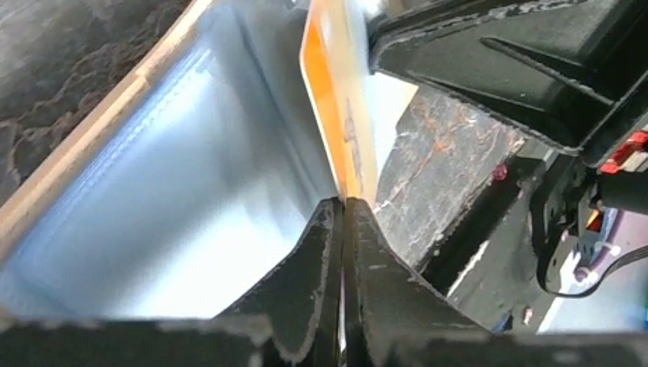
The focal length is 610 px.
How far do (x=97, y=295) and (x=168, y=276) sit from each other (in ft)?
0.06

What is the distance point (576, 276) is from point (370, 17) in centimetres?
32.0

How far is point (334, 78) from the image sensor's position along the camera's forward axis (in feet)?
0.51

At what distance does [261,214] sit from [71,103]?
6.1 cm

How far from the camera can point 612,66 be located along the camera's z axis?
7.45 inches

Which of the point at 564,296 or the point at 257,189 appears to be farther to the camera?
the point at 564,296

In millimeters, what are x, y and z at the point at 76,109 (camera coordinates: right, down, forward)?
(-54, -16, 133)

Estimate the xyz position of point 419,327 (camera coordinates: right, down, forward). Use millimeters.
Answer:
(12, 18, 77)

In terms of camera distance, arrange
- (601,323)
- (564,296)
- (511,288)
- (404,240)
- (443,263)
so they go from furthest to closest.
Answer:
1. (601,323)
2. (564,296)
3. (511,288)
4. (443,263)
5. (404,240)

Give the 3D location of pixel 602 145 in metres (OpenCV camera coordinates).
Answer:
(0.093, -0.013, 0.196)

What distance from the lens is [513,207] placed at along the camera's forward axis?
335mm

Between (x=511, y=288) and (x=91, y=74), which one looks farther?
(x=511, y=288)

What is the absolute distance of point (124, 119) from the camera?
136 mm

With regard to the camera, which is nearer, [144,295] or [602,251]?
[144,295]

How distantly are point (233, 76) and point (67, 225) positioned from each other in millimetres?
53

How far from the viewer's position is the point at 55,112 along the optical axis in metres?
0.13

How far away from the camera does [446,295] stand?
0.956ft

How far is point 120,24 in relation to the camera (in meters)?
0.14

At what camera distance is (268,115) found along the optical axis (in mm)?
166

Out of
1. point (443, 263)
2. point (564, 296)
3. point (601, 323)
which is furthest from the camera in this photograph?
point (601, 323)

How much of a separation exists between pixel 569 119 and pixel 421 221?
7.9 cm

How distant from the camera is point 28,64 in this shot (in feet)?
0.40
